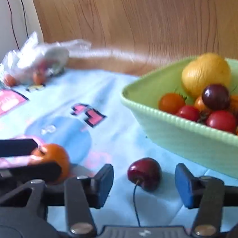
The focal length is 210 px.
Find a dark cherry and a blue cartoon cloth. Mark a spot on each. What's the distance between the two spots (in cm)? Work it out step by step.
Dark cherry: pixel (144, 173), depth: about 14.8 cm
Blue cartoon cloth: pixel (81, 135), depth: about 24.5 cm
Difference across the image: about 7.9 cm
Depth difference = 24.5 - 14.8 = 9.7 cm
Distance = sqrt(difference across the image^2 + depth difference^2) = sqrt(7.9^2 + 9.7^2) = 12.5 cm
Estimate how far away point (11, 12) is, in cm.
60.7
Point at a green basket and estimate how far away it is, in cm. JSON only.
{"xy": [218, 146], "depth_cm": 14.1}
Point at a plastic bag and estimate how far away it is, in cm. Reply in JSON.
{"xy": [36, 62], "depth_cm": 43.0}
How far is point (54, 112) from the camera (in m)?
0.307
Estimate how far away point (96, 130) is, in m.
0.249
